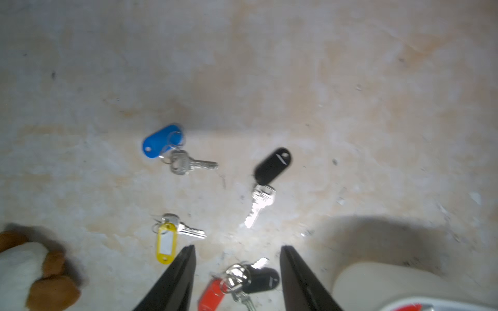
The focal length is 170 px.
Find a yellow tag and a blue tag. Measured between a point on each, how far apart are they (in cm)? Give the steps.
Yellow tag: pixel (166, 231), depth ≈ 20.3 cm
Blue tag: pixel (170, 135), depth ≈ 19.2 cm
Gap in the image plane ≈ 10.4 cm
Depth gap = 20.3 − 19.2 = 1.1 cm
Total distance = √(gap in the image plane² + depth gap²) = √(10.4² + 1.1²) = 10.5 cm
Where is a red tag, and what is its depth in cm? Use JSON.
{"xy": [211, 298], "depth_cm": 21.2}
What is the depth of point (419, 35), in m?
0.19
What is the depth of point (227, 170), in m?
0.20
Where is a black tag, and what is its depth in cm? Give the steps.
Location: (275, 163)
Edges: (256, 181), (289, 151)
Size in the image = √((289 − 256)² + (181 − 151)²) = 45 px
Actual size ≈ 4.9 cm
Distance = focal length × actual size / size in the image = 170 × 4.9 / 45 = 18.5 cm
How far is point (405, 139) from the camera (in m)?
0.20
